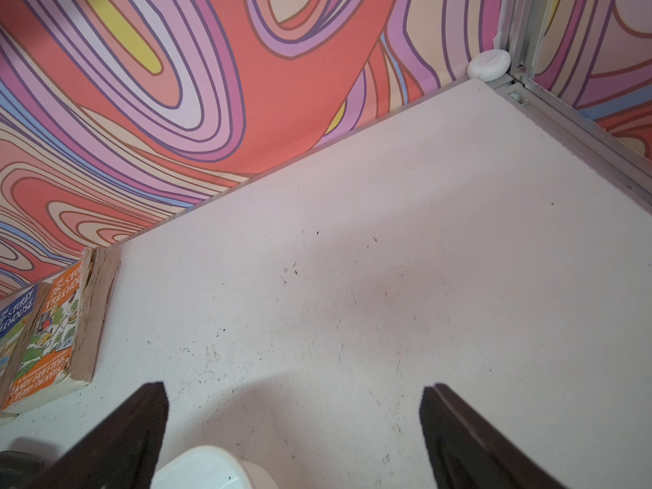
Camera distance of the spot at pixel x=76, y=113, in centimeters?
34.8
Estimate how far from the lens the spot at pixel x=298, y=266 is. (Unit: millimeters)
326
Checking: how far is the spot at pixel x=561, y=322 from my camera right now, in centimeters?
22.7
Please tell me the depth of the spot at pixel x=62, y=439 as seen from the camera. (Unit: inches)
11.7
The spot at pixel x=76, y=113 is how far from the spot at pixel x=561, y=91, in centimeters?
64.8
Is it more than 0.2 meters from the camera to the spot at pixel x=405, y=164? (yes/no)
yes
